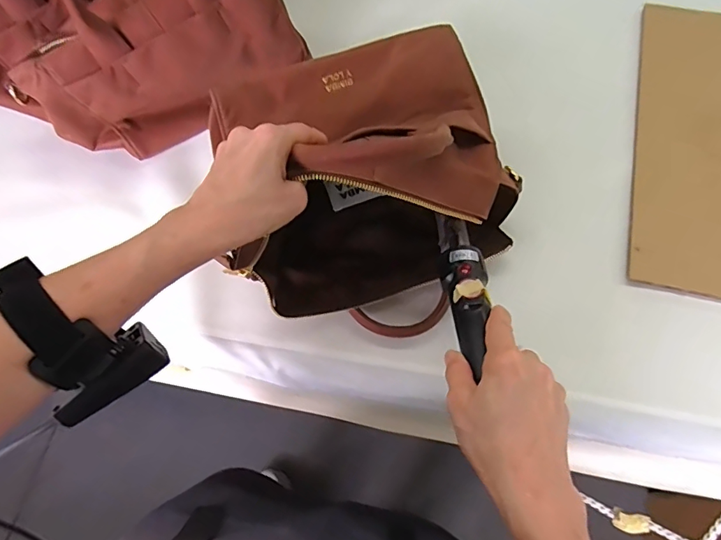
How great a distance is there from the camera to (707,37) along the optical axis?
0.571m

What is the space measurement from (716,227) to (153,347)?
531mm

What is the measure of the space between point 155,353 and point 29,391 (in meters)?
0.073

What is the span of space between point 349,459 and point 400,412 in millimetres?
686

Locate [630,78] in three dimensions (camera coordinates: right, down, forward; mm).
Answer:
(325, -231, 569)

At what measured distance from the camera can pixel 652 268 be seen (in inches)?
18.06

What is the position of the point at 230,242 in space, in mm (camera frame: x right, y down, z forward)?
(-80, -17, 292)

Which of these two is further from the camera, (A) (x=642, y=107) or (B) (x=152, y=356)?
(A) (x=642, y=107)

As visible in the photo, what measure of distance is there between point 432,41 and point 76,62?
34.5cm

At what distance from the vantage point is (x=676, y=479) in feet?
1.515

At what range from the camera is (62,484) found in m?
1.234

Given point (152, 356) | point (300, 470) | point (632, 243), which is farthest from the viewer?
point (300, 470)

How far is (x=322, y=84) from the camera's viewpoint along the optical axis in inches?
17.59

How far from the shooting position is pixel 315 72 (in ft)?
1.456

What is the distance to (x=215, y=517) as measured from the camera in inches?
20.19

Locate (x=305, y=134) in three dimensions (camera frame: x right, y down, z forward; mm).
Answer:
(-40, -98, 342)

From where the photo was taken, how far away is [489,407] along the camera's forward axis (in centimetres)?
27.6

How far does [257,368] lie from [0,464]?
1133 millimetres

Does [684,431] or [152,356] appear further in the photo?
[684,431]

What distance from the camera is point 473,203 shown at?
1.271 feet

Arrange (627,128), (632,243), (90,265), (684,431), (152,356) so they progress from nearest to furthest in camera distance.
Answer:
(90,265), (152,356), (684,431), (632,243), (627,128)

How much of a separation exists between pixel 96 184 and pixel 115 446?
1000mm

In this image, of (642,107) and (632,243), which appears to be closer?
(632,243)
